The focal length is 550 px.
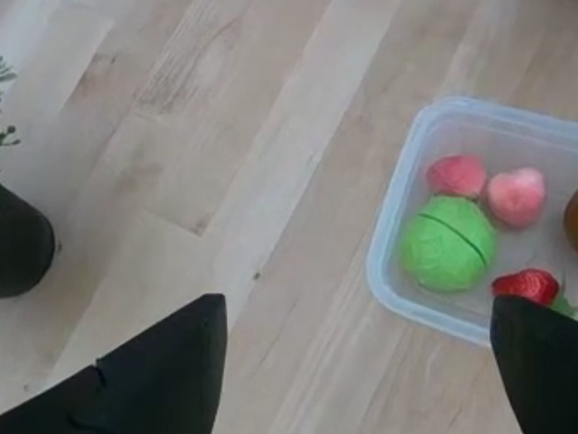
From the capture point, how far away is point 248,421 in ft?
1.058

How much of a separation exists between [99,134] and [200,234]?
0.107 m

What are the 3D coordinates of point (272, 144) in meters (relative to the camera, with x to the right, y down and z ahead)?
(-0.011, -0.047, 0.363)

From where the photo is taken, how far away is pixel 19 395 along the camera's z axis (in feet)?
1.159

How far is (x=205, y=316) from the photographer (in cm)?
9.4

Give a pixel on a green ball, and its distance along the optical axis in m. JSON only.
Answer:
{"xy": [444, 244], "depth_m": 0.286}

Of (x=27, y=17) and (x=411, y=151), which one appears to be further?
(x=27, y=17)

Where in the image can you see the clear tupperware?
[563,127]

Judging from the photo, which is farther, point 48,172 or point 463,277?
point 48,172

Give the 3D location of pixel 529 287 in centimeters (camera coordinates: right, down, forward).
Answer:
(12.7, 3.7, 28.3)

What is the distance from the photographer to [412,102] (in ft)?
1.154

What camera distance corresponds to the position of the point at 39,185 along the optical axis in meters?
0.388

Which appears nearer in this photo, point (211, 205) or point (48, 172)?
point (211, 205)

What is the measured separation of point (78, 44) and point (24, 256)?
16.8cm

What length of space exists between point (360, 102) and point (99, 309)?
21.6cm

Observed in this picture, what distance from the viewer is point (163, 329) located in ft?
0.290

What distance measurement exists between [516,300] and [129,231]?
1.004ft

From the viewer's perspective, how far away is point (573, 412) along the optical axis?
76 mm

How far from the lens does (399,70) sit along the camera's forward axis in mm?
359

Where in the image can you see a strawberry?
[527, 285]
